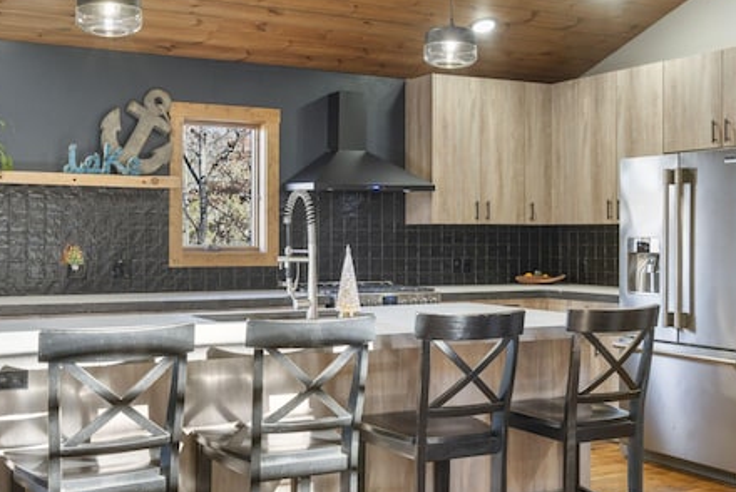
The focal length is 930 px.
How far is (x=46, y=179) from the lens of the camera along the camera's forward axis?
16.9ft

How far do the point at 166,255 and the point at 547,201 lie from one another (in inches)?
106

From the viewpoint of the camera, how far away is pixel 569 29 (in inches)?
243

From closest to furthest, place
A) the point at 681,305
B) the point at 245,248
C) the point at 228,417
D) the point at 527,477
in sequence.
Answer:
the point at 228,417, the point at 527,477, the point at 681,305, the point at 245,248

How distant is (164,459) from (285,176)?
3558 millimetres

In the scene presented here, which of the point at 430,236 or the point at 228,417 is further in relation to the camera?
the point at 430,236

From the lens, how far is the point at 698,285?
4.95 metres

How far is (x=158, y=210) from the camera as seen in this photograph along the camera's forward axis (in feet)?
18.6

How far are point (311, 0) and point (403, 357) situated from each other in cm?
258

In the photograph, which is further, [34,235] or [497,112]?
[497,112]

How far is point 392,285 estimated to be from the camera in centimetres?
612

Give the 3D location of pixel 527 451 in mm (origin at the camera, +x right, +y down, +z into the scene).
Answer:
(657, 843, 3851)

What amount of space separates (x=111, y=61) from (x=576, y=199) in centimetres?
318

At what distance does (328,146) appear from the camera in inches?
242

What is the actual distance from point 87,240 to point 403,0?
235 centimetres

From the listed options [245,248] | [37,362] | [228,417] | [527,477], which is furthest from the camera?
[245,248]

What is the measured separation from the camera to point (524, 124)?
647 centimetres

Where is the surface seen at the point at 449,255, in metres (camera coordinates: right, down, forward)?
(0.58, 0.07, 6.70)

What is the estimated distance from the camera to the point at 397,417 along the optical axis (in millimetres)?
3318

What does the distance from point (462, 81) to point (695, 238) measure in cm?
196

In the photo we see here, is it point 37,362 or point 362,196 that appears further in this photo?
point 362,196

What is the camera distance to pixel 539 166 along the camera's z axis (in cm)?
653

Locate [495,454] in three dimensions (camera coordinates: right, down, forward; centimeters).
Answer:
(44, 72, 321)
